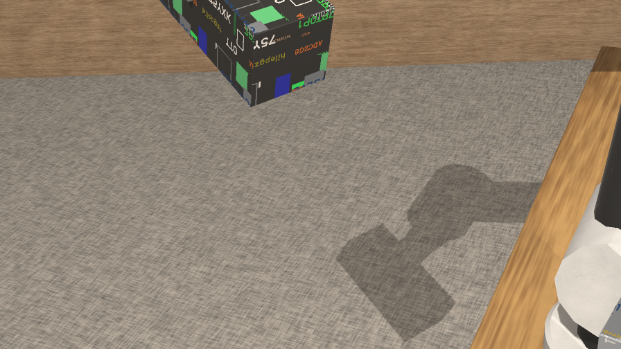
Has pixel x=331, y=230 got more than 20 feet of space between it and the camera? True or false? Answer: false
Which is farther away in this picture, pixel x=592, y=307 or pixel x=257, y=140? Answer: pixel x=257, y=140
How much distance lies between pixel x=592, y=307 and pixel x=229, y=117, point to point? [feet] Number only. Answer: 7.4
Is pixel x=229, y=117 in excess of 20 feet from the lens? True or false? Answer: false
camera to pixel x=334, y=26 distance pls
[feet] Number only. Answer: 9.5
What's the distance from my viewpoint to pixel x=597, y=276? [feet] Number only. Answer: 1.9
